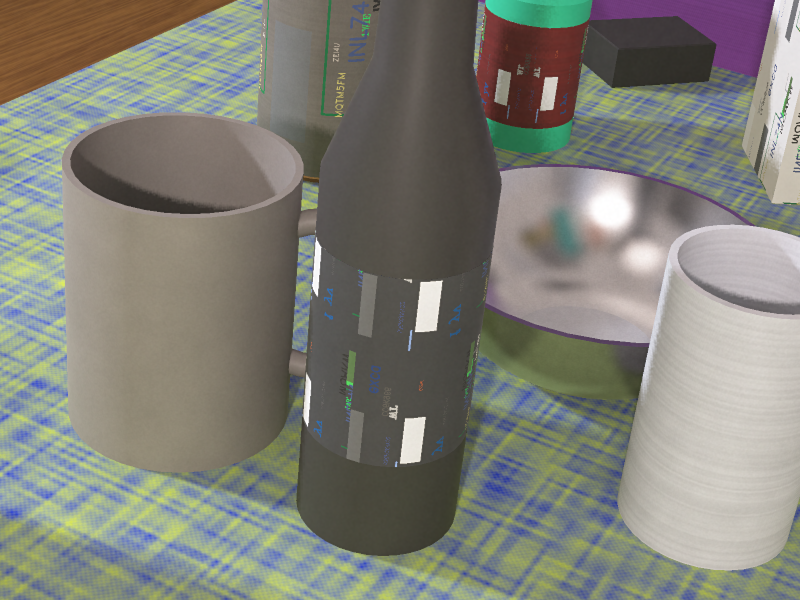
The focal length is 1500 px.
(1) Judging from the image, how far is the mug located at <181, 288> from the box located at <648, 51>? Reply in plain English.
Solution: The straight-line distance between the mug located at <181, 288> and the box located at <648, 51> is 19.4 inches.
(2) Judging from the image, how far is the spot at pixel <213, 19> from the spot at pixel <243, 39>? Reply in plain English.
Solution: The straight-line distance between the spot at pixel <213, 19> and the spot at pixel <243, 39> is 1.5 inches.
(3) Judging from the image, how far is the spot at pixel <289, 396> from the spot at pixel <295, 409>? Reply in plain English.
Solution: The straight-line distance between the spot at pixel <289, 396> and the spot at pixel <295, 409> is 0.4 inches.
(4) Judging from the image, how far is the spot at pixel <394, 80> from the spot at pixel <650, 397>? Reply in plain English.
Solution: The straight-line distance between the spot at pixel <394, 80> and the spot at pixel <650, 397> is 6.2 inches.
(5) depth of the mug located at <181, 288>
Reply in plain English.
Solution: The mug located at <181, 288> sits 20.7 inches from the camera.
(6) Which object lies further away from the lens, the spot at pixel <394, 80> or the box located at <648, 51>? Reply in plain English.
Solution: Comparing the spot at pixel <394, 80> with the box located at <648, 51>, the object at greater depth is the box located at <648, 51>.
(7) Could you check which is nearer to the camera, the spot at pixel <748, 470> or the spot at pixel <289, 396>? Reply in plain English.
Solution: In the comparison between the spot at pixel <748, 470> and the spot at pixel <289, 396>, the closer to the camera is the spot at pixel <748, 470>.
